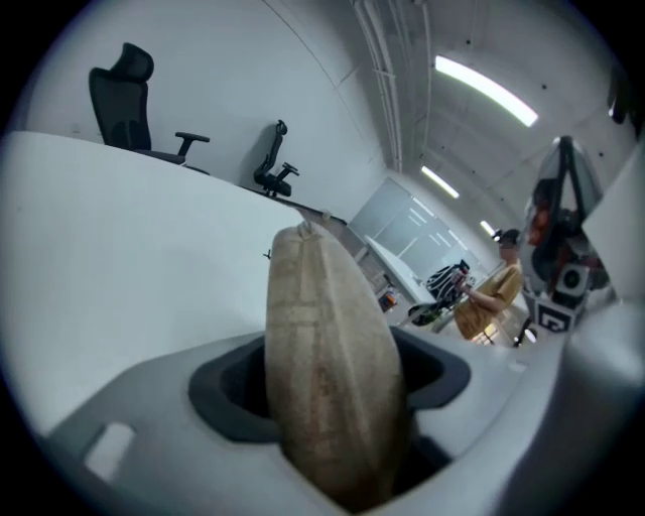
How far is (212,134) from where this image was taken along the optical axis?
1129 mm

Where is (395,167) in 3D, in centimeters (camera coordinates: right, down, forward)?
(217.4, -290.8, 438.2)

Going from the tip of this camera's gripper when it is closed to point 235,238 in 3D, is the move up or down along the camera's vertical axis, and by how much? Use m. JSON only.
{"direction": "up", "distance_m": 0.079}

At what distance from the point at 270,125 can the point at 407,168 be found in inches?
183.57

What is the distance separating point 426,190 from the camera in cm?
423.0

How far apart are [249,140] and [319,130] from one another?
1.144 m

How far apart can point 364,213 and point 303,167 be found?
3.086 meters

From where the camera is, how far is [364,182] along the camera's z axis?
13.586 ft

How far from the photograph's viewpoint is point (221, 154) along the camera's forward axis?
137.2cm

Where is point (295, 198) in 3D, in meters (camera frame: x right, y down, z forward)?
(-0.654, -1.114, 2.788)

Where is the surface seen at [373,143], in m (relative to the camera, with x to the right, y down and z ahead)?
(1.049, -2.699, 3.092)

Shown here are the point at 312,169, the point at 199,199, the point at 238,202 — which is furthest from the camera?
the point at 312,169

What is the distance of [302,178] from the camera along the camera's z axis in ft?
8.398

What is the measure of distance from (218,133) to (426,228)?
533.4 centimetres

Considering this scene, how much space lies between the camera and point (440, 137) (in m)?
2.652

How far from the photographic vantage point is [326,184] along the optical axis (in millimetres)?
3129

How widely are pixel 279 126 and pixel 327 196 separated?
203.1 centimetres

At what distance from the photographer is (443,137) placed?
2.578 meters

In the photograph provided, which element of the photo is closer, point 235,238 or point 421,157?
point 235,238

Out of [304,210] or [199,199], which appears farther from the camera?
[304,210]

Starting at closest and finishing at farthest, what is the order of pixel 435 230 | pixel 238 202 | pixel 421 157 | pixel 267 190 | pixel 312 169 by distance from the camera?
pixel 238 202
pixel 267 190
pixel 312 169
pixel 421 157
pixel 435 230

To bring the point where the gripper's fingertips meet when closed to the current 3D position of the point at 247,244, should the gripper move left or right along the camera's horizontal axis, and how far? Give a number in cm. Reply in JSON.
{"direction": "left", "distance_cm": 13.2}

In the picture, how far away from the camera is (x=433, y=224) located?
4204mm

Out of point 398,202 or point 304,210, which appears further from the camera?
point 398,202

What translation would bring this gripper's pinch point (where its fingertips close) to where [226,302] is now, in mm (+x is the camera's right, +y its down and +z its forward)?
(-116, -4, 27)

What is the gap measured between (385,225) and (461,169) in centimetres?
281.0

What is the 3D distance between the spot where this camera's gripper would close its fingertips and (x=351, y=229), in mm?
5182
